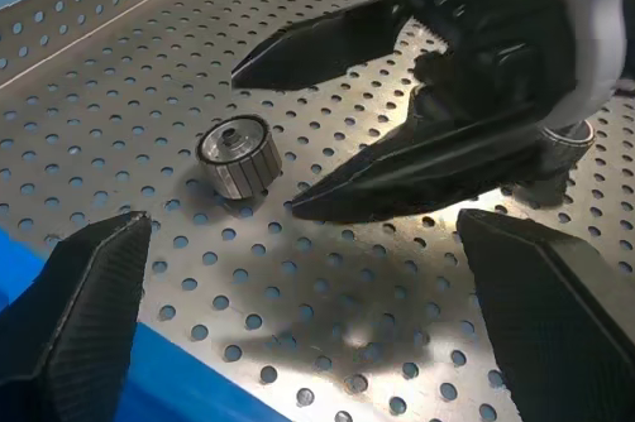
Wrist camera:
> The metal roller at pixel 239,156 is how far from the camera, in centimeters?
Estimated at 21.3 centimeters.
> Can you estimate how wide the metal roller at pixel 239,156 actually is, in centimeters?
Looks like 3.2 centimeters.
